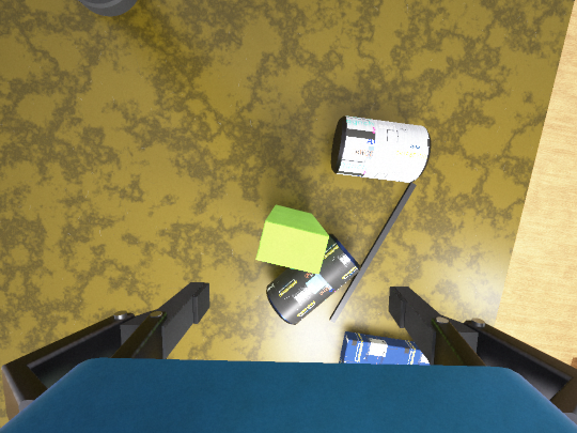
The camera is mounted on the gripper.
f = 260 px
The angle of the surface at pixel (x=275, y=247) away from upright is 90 degrees.
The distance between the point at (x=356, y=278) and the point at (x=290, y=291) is 11.5 cm.
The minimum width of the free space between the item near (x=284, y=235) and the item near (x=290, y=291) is 1.2 cm.
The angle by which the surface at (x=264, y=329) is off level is 0 degrees.
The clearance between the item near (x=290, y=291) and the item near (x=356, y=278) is 2.0 cm.
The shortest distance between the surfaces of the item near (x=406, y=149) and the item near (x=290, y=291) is 8.2 cm.
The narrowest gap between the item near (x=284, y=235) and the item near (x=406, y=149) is 6.4 cm.
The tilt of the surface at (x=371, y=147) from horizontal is 5 degrees.
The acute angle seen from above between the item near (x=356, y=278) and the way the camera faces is 28 degrees.
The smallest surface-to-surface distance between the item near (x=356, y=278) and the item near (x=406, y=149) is 1.9 cm.
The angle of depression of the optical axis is 83 degrees.
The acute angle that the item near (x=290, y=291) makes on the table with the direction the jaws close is 42 degrees.
